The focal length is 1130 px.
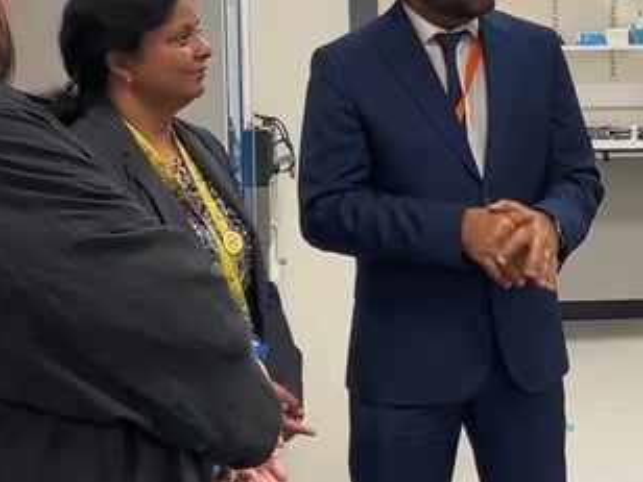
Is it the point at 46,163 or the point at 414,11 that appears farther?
the point at 414,11

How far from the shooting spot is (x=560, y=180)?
6.40 ft

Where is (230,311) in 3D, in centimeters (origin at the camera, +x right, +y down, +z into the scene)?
(-8, 6, 101)

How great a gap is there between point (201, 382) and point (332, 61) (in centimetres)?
105

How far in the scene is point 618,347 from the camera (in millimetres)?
5212

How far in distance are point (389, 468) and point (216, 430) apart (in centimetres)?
100

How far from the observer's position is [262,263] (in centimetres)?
186

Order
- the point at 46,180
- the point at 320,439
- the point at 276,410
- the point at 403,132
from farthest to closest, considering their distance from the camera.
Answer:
the point at 320,439 > the point at 403,132 > the point at 276,410 > the point at 46,180

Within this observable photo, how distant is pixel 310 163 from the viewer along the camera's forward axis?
1939mm

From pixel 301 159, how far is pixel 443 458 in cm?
57

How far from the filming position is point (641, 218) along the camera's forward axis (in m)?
5.62

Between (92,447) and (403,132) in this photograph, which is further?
(403,132)

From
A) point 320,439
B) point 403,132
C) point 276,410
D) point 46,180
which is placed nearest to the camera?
point 46,180

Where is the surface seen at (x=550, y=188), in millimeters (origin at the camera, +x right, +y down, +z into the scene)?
(400, -91, 1958)

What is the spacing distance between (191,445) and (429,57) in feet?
3.55

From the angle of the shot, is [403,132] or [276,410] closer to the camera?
[276,410]

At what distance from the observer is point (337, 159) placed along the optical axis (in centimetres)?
190

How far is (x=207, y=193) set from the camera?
1795mm

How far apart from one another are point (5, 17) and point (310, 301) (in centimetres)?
222

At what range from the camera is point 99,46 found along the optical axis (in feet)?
5.75

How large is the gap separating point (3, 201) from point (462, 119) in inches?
45.6

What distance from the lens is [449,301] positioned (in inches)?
74.3

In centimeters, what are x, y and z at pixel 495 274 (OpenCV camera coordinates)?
(27, 5, 177)
